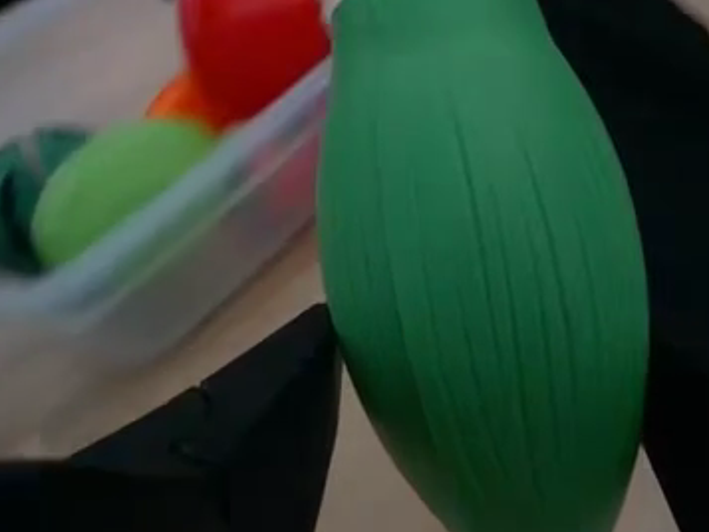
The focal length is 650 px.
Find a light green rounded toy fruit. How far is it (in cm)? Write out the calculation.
Position in the image: (112, 181)
Endpoints: (30, 236), (190, 119)
Apparent span = sqrt((190 - 30)^2 + (236 - 119)^2) = 198 px
True span: about 6.2 cm
Depth = focal length * true span / apparent span = 650 * 6.2 / 198 = 20.4 cm
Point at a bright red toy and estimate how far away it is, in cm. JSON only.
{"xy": [249, 18], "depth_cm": 23.8}
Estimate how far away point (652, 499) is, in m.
0.22
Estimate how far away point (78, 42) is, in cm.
28.1
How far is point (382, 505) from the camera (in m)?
0.22
